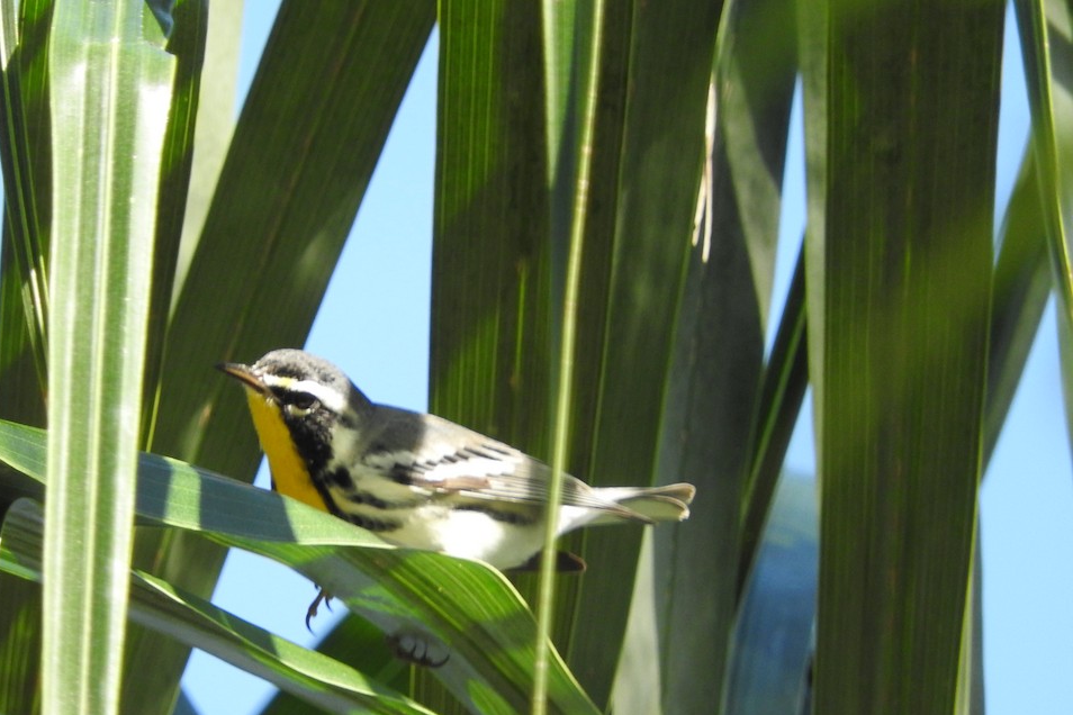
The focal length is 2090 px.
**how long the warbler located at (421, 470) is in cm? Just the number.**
12.6

